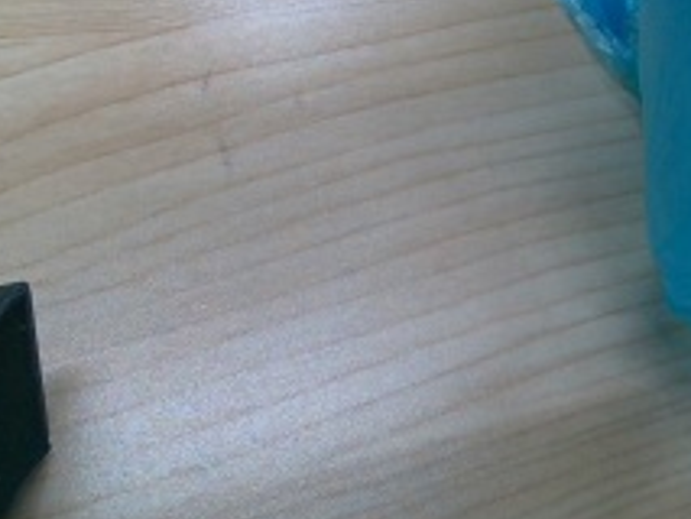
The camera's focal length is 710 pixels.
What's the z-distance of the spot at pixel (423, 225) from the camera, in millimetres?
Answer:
Around 121 millimetres.
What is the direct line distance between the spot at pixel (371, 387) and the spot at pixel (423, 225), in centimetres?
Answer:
It comes to 3.1 centimetres.
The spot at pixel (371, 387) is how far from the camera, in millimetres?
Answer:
The camera is 106 millimetres from the spot at pixel (371, 387).
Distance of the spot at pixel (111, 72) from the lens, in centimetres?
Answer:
Roughly 12.8 centimetres from the viewpoint.
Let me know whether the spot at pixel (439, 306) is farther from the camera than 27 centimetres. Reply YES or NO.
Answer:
NO
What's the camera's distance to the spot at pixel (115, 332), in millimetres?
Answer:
Around 104 millimetres.
